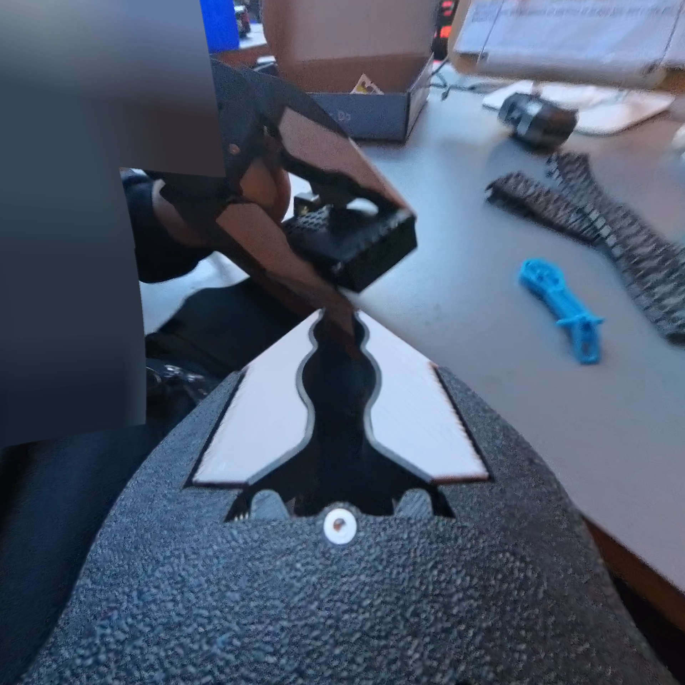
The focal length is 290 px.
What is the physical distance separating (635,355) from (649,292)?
5.8cm

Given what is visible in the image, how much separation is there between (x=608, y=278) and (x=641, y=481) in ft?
0.534

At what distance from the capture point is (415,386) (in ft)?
0.291

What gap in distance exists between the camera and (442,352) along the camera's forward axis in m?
0.200

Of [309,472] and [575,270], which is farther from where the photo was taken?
[575,270]

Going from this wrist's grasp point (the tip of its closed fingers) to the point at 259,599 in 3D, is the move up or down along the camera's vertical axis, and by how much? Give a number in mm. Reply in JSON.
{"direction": "down", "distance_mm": 52}

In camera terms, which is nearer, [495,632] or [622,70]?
[495,632]

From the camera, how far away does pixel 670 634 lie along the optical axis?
0.451ft

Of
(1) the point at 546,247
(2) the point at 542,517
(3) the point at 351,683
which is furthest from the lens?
(1) the point at 546,247

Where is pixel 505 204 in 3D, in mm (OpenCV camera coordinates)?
(172, -145, 302)

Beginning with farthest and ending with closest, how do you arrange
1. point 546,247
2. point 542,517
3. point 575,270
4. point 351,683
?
point 546,247
point 575,270
point 542,517
point 351,683

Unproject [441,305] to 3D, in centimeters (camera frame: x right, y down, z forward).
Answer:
(7.8, -2.9, 22.7)

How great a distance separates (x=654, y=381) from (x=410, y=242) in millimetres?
172

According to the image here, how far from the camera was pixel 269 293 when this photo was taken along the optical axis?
0.299 metres

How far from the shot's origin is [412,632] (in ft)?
0.132

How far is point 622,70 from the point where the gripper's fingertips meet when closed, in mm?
462

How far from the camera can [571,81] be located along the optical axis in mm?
358

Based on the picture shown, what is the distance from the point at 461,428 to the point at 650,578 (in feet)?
0.469

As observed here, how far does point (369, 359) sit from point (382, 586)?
0.065 m

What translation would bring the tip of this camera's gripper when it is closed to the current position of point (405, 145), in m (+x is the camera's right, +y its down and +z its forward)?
(0.095, -0.280, 0.276)

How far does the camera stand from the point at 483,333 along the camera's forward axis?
20.8cm

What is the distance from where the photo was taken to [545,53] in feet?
1.199

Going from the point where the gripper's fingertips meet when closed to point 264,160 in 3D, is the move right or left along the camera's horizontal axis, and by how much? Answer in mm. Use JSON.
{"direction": "left", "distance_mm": 50}

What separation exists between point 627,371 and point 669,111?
53.1 cm

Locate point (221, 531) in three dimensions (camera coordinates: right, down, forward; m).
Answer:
(-0.021, 0.033, 0.051)

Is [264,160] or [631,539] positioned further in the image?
[264,160]

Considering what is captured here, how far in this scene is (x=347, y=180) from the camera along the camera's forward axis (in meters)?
0.180
